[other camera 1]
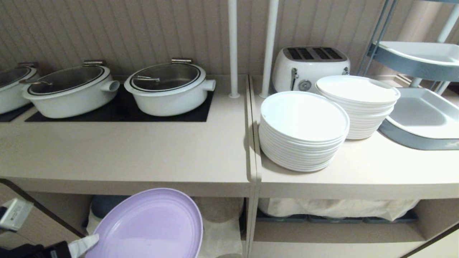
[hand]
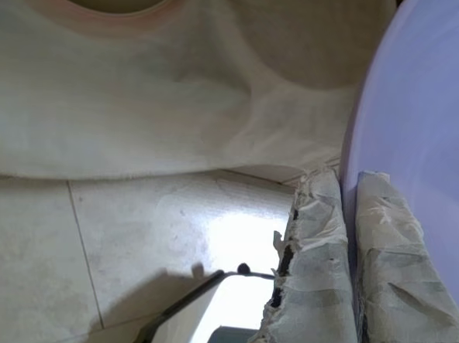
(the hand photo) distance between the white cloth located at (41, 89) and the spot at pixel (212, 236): 536 mm.
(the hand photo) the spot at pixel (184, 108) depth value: 666 mm.
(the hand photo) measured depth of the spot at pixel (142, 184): 1050 mm.
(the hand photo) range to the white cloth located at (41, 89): 636 mm.
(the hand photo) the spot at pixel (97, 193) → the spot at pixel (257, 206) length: 331 mm.
